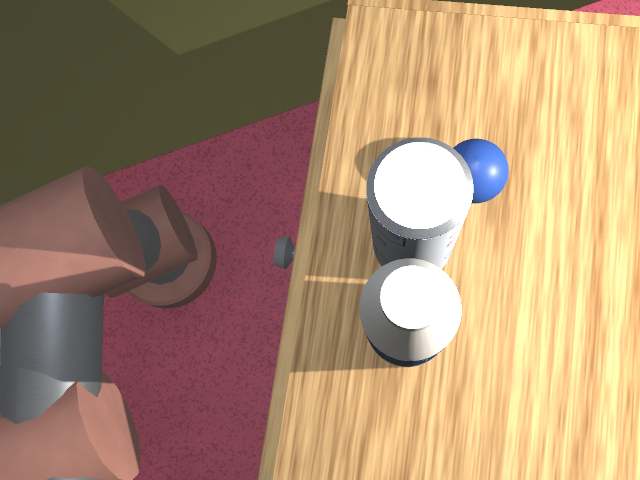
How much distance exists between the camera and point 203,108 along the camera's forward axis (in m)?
1.852

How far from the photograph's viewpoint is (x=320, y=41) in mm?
1861

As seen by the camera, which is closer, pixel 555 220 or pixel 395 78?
pixel 555 220

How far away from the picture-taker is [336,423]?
442mm

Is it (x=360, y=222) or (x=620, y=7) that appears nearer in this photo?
(x=360, y=222)

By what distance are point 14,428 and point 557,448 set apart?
0.360 m

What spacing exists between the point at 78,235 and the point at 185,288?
0.346 metres

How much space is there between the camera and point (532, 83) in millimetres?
480

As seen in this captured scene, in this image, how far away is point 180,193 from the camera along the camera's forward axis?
0.858 m

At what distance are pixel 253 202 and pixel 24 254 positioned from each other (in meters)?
0.413

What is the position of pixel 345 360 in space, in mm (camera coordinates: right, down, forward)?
(17, 80, 450)

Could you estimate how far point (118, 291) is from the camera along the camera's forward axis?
71.4 centimetres

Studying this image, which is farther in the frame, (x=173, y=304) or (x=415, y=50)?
(x=173, y=304)

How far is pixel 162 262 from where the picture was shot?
700 millimetres

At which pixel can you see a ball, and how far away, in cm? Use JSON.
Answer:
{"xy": [484, 167], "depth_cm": 42.7}

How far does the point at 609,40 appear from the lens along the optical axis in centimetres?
48.1

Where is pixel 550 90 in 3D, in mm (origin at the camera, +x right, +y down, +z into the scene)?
(163, -106, 478)

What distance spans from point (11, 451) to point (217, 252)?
0.409m

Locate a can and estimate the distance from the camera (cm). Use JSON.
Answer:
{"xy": [418, 200], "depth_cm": 33.2}
